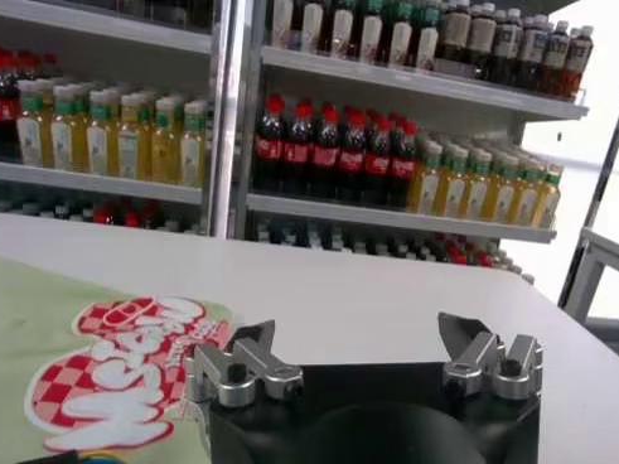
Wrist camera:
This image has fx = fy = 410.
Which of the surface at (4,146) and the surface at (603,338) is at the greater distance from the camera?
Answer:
the surface at (603,338)
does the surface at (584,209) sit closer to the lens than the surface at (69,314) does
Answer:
no
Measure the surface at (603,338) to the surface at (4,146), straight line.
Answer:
approximately 2.6 m
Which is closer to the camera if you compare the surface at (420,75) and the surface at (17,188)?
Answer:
the surface at (420,75)
